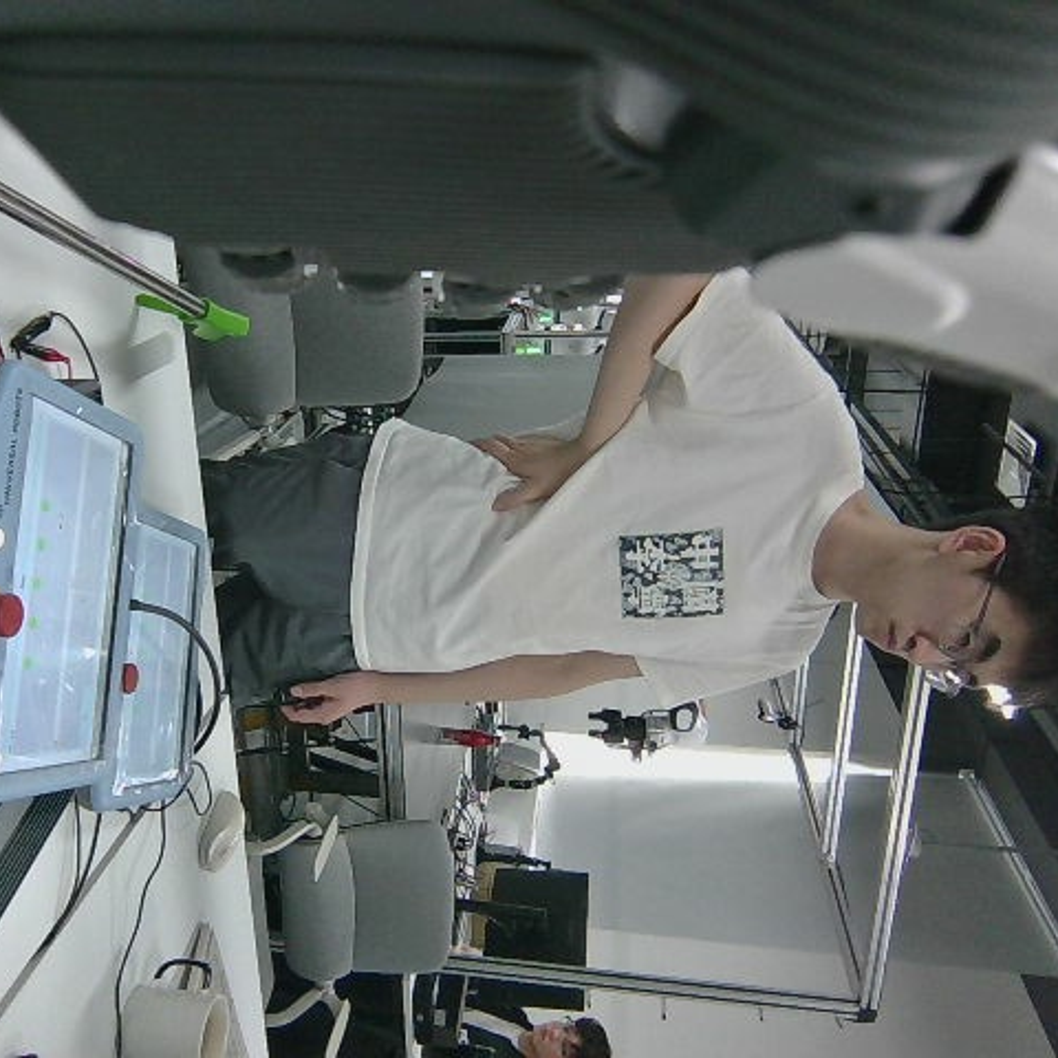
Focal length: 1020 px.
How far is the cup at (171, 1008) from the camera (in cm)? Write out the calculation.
Actual span ≈ 10.2 cm
Opposite edges: (124, 1008), (228, 1008)
Span in the image = 228 − 124 = 104 px
Depth = focal length × actual span / span in the image = 1020 × 10.2 / 104 = 100.0 cm
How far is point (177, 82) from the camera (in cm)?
8.2
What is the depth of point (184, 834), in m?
1.16
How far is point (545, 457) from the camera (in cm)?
117.2
